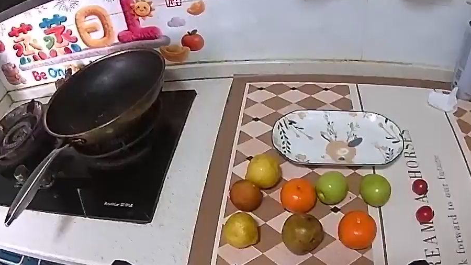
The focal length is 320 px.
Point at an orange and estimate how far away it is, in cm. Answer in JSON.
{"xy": [357, 227], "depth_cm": 49.6}
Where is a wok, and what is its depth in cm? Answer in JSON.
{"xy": [96, 106], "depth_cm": 71.2}
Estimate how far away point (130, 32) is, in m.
0.76
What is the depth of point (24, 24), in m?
0.71
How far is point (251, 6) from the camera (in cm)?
70.7
